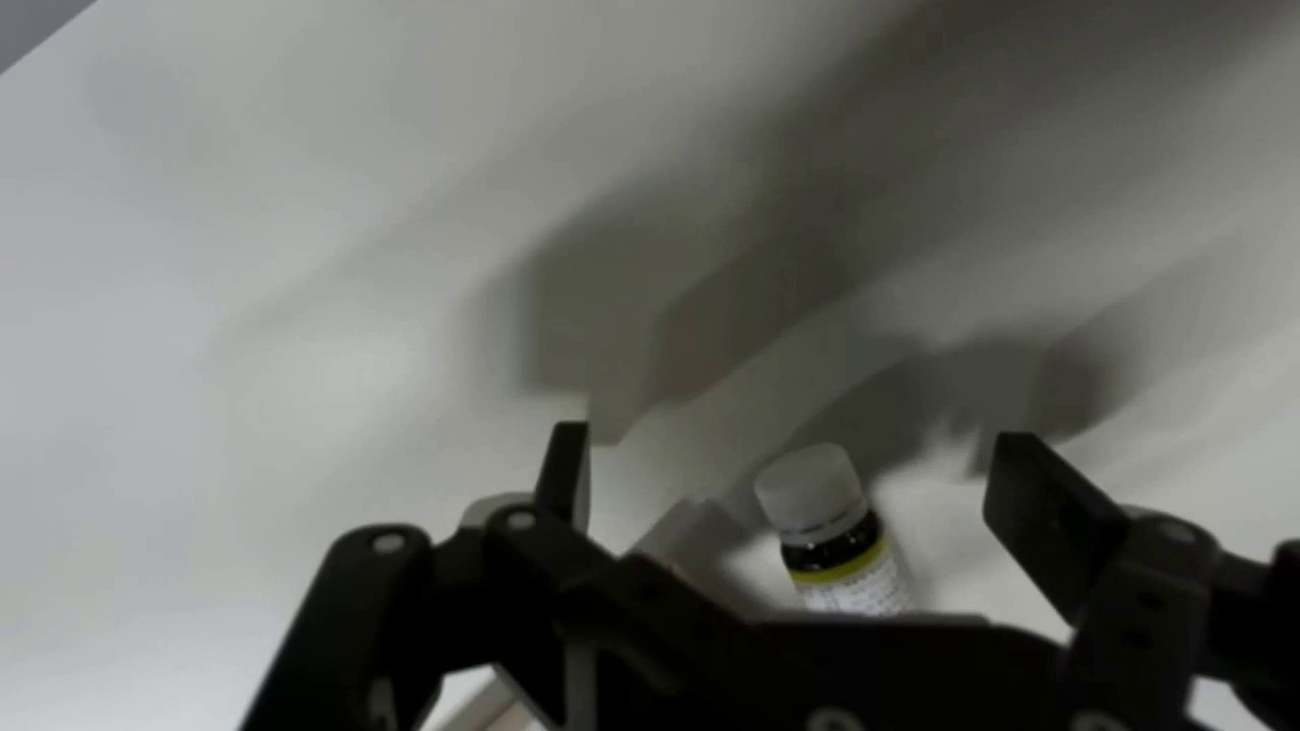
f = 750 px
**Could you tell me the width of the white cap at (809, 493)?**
0.8 inches

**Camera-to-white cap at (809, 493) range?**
6.2 inches

